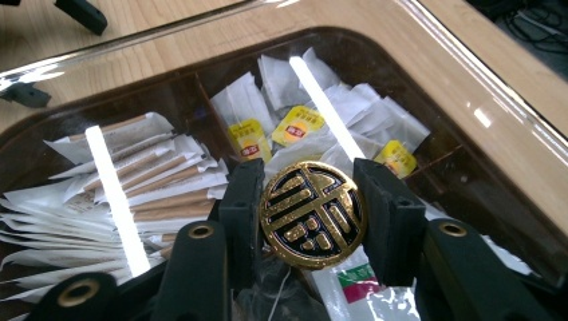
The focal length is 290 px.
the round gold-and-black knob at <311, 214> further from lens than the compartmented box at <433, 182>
no
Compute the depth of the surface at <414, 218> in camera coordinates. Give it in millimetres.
71 millimetres
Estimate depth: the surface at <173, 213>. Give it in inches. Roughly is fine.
6 inches
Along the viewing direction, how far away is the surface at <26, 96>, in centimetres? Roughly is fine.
22 centimetres
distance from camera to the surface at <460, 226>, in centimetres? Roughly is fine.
7 centimetres
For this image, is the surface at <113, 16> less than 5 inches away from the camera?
no
